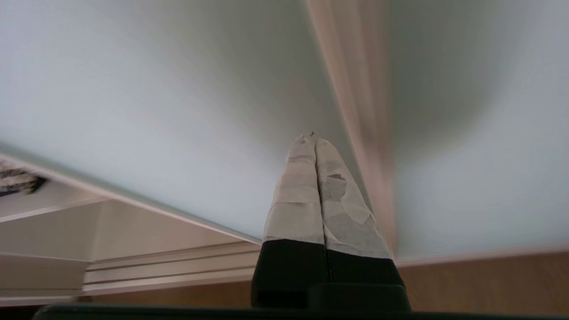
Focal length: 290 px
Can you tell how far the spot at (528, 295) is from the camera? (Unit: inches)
26.5
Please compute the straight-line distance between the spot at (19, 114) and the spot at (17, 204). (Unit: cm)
46.3
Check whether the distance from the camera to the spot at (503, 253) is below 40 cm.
nope
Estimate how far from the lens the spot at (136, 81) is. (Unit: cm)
15.9
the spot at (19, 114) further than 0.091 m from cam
yep
